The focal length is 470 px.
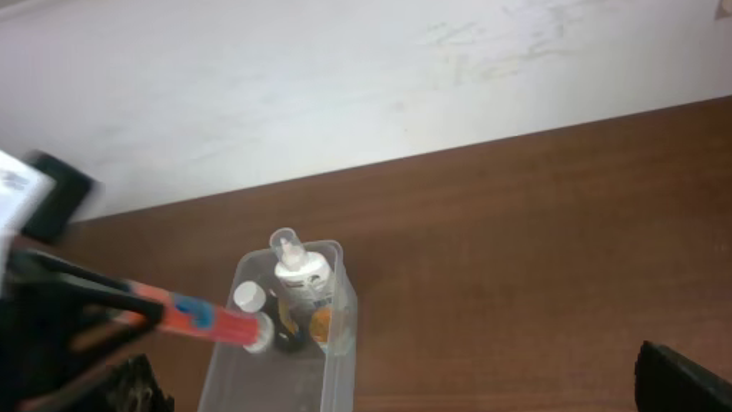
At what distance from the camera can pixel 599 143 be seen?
2.144ft

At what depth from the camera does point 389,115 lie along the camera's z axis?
0.693 metres

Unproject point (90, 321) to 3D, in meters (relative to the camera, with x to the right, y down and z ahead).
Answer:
(-0.163, 0.068, 0.277)

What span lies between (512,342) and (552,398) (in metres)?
0.069

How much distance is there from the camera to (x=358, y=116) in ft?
2.288

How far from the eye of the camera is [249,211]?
77.7cm

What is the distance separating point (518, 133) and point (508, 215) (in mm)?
159

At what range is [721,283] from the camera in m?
0.477

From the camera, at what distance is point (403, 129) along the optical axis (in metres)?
0.713

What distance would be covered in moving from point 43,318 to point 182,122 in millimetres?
523

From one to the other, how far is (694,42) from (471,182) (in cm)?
33.5

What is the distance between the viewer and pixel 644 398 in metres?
0.088

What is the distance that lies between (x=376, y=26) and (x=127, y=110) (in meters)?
0.400

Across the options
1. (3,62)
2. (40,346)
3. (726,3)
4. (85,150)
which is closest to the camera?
(40,346)

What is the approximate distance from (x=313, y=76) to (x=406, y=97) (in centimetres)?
13.5

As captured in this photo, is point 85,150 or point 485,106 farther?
point 85,150

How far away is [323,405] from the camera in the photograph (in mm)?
434

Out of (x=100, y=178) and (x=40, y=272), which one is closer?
(x=40, y=272)

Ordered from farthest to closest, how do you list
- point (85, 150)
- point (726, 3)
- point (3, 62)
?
point (85, 150) → point (3, 62) → point (726, 3)

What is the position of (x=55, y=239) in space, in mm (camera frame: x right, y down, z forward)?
(-167, 18, 251)

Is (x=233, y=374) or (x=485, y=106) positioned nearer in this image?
(x=233, y=374)

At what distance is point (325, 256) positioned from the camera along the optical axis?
54.3cm

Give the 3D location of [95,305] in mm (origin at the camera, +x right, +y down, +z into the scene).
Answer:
(-156, 57, 269)
